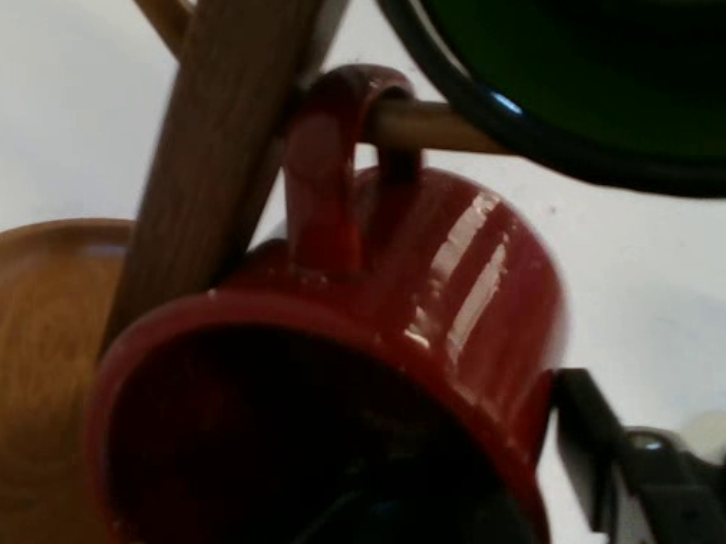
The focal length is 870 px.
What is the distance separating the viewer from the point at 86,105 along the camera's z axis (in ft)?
1.23

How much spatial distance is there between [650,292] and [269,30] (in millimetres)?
316

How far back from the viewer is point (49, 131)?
0.36 metres

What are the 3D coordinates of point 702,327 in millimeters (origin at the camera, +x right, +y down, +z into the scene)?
(164, 27, 425)

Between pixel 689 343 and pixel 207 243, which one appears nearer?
pixel 207 243

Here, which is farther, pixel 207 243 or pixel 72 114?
pixel 72 114

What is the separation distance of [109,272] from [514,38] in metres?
0.20

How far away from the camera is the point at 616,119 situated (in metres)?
0.12

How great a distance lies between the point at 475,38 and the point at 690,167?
3.4 cm

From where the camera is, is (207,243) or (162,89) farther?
(162,89)

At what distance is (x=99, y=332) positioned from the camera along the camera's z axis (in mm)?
283

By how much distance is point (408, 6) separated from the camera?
11.3cm

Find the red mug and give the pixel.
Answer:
(445, 315)

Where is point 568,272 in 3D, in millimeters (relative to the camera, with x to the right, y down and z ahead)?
(99, 0, 419)

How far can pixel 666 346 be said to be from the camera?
15.93 inches

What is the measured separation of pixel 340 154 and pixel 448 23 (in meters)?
0.05

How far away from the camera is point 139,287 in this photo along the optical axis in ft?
0.70

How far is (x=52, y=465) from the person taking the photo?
25.3 cm
